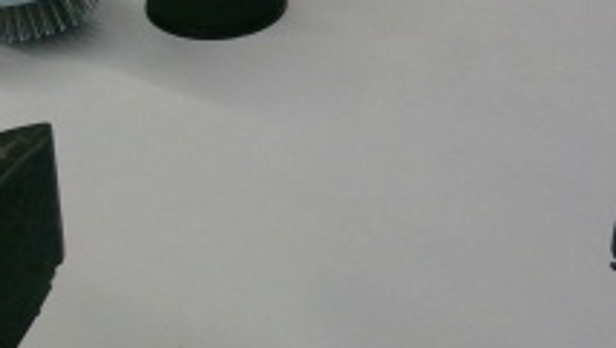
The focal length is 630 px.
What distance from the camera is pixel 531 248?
23.2cm

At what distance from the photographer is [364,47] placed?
329mm

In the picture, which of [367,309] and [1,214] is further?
[367,309]

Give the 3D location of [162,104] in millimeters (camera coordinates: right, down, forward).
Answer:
(-68, -33, 290)

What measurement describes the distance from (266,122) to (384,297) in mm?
102

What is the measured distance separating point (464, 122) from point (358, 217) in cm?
7.8

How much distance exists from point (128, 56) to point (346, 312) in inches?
7.35

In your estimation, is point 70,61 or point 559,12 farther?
point 559,12

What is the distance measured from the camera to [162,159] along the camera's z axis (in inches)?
10.33

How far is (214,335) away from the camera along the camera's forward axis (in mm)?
204

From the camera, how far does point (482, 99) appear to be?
298 mm

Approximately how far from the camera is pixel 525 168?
0.263 m

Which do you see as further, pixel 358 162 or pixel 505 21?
pixel 505 21

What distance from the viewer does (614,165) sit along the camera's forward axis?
0.265 meters

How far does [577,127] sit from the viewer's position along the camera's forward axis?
0.284m

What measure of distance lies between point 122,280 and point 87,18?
7.52 inches

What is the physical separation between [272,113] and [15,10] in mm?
151

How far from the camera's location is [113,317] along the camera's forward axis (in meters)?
0.207

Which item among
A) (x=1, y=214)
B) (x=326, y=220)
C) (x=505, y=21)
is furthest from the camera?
(x=505, y=21)

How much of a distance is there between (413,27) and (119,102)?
165 mm

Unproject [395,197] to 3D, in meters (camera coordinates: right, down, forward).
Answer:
(0.034, 0.009, 0.250)

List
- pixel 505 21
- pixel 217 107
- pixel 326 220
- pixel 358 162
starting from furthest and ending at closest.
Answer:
pixel 505 21 → pixel 217 107 → pixel 358 162 → pixel 326 220

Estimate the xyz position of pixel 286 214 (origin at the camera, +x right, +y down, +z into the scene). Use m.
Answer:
(-0.008, 0.015, 0.242)
